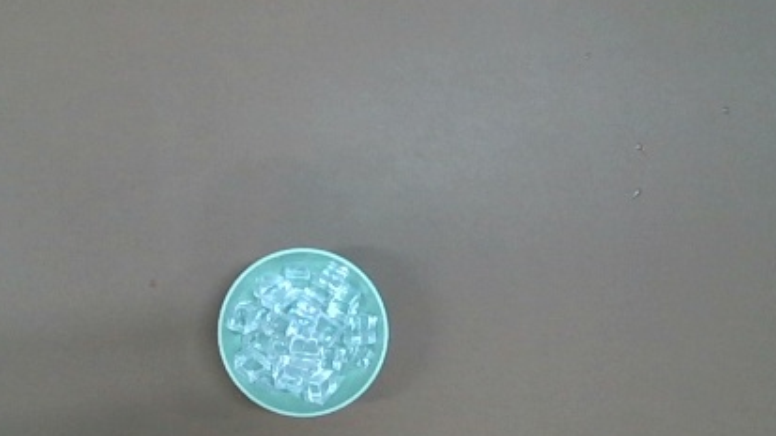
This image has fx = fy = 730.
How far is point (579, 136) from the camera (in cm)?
61.6
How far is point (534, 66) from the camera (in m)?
0.612
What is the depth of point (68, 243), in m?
0.618
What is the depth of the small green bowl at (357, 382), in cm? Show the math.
Actual span ≈ 13.4 cm
Edge pixels: (303, 249), (303, 416)
Span in the image = 416 - 249 = 167 px
Distance from the camera = focal length · actual span / span in the image = 730 · 13.4 / 167 = 58.6 cm
